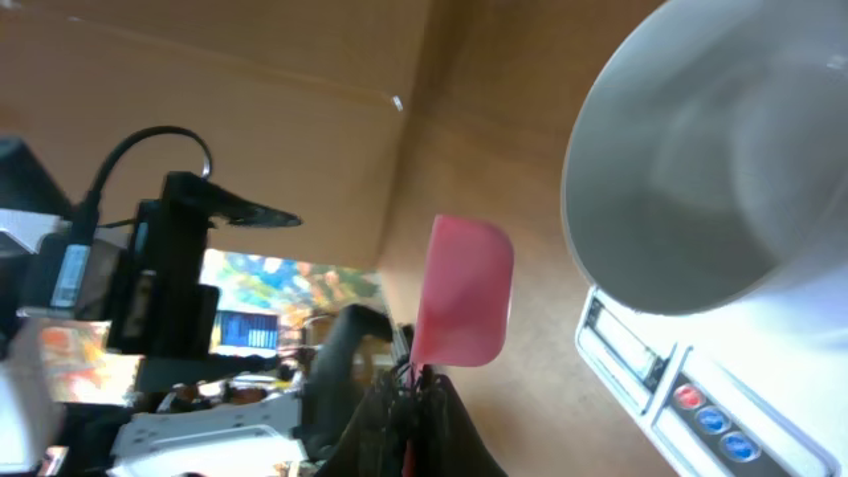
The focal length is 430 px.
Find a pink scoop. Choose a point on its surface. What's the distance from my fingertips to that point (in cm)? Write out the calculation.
Where the fingertips would meet: pixel (419, 396), depth ≈ 9.5 cm
Pink scoop: pixel (464, 310), depth ≈ 10.3 cm
Forward = object depth - fingertip depth = 10.3 - 9.5 = 0.8 cm
Right of the fingertips ≈ 1.1 cm
Down from the fingertips ≈ -1.7 cm
Total distance = √(forward² + right² + down²) = √(0.8² + 1.1² + (-1.7)²) = 2.2 cm
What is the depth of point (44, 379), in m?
0.388
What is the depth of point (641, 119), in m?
0.205
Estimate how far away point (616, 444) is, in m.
0.269
